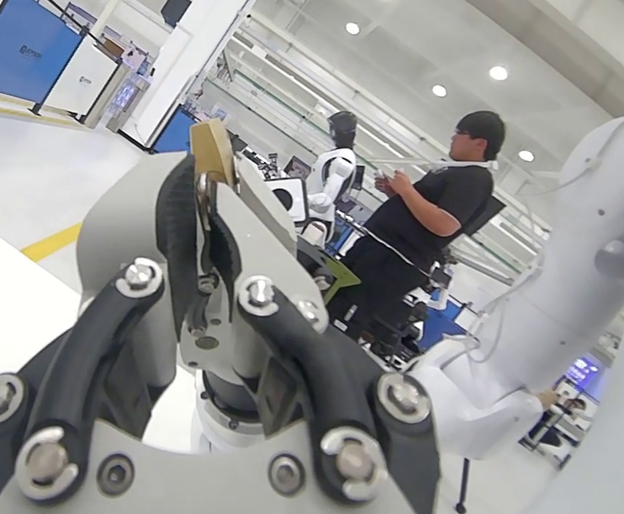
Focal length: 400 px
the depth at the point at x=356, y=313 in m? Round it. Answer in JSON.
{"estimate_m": 2.2}

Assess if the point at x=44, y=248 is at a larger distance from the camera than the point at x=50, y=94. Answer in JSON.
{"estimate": false}

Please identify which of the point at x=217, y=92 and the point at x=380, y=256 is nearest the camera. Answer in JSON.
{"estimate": "point at x=380, y=256"}

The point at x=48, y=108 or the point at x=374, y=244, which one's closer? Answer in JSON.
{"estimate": "point at x=374, y=244"}

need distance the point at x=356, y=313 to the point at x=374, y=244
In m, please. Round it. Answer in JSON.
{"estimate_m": 0.4}

